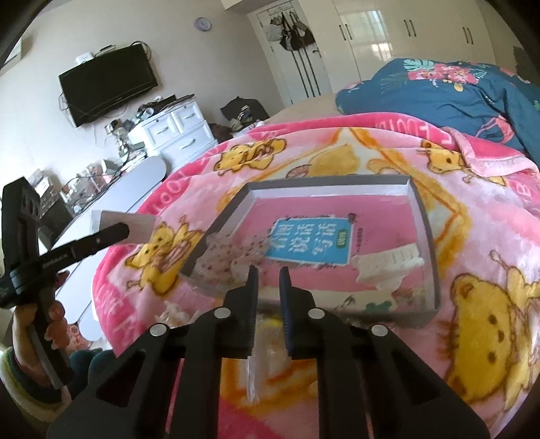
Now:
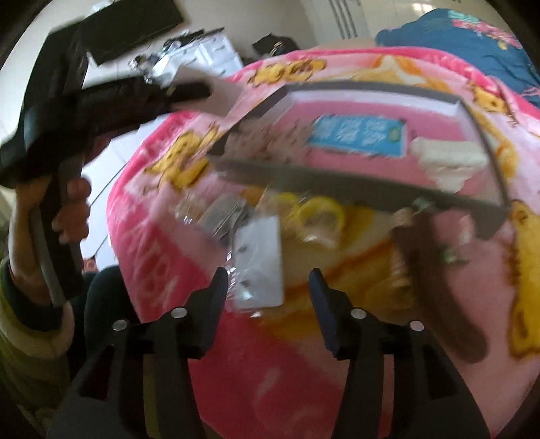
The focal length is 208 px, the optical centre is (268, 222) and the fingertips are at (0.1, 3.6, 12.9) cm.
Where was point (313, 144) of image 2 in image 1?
[270, 258]
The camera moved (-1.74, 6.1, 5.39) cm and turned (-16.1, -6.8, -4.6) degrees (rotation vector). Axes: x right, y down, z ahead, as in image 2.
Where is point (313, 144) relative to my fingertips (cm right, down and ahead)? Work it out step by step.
Same point in image 1: (270, 258)
Lens distortion: too large to triangulate
Estimated depth ≈ 22.9 cm
Right of the camera ≈ 5.3 cm
Down from the camera ≈ -9.2 cm
From the fingertips = (right, down, depth) - fingertips = (5.3, -9.2, 22.9) - (0.1, 3.6, 12.9) = (5.2, -12.8, 10.0) cm
Between the fingers? no
